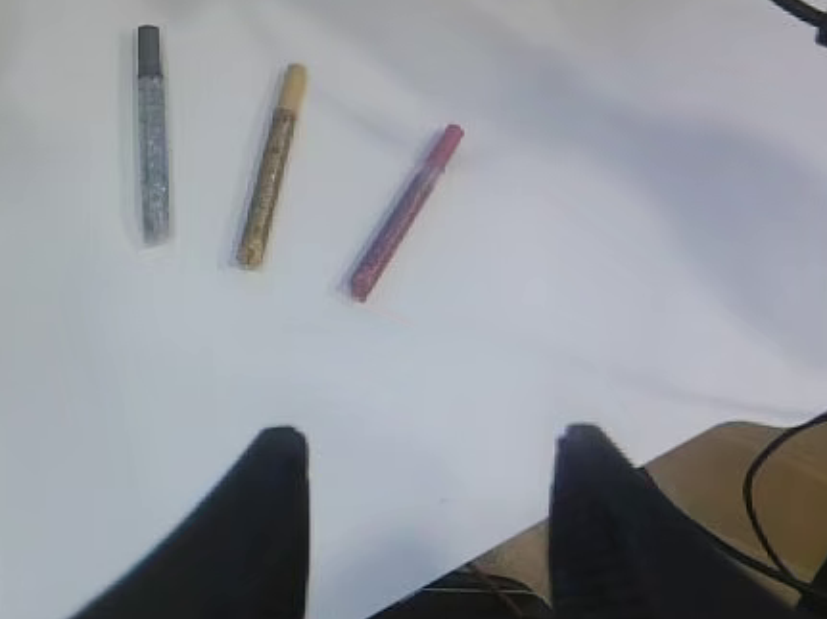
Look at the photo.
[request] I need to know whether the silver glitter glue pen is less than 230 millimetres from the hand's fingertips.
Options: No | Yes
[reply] No
